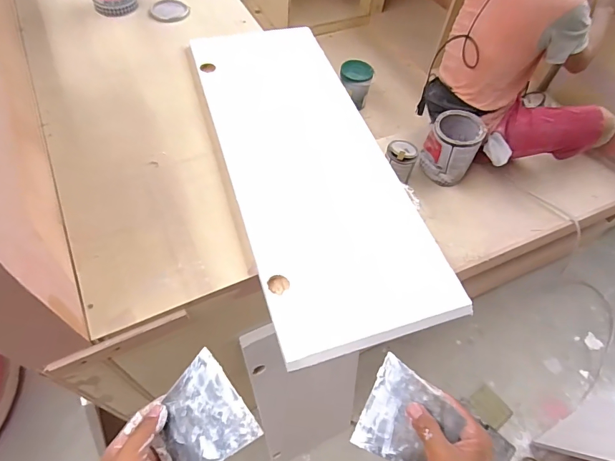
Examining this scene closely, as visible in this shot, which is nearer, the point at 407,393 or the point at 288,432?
the point at 407,393

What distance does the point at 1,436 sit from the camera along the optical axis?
1264 millimetres

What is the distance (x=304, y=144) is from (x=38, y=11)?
0.74 metres

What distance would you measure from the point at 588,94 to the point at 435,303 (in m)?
1.48

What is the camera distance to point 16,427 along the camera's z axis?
1.28 metres

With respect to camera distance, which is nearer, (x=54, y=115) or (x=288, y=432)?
(x=54, y=115)

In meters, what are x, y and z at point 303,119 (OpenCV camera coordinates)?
(-0.009, -0.227, 0.819)

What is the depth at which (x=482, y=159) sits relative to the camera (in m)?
1.42

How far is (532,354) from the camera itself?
62.17 inches

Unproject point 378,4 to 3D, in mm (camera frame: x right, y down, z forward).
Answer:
(447, -1423, 2526)

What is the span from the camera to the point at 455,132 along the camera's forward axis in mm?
1346

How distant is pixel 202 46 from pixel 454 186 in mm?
932

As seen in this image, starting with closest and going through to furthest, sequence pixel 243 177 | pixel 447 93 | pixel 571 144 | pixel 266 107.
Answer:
pixel 243 177
pixel 266 107
pixel 571 144
pixel 447 93

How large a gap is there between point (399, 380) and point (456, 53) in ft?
4.00

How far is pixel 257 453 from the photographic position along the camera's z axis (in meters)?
1.30

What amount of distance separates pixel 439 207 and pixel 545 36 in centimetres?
56.2

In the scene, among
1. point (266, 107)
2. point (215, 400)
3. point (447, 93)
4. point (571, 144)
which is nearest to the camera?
point (215, 400)

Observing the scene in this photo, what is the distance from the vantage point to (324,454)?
1356 millimetres

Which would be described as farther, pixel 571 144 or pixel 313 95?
pixel 571 144

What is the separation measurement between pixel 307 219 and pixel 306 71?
39.0 centimetres

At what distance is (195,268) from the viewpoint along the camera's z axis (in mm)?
622

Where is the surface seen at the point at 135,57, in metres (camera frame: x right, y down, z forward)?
(-0.387, -0.389, 0.904)

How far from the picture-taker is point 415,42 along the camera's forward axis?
2.32 m
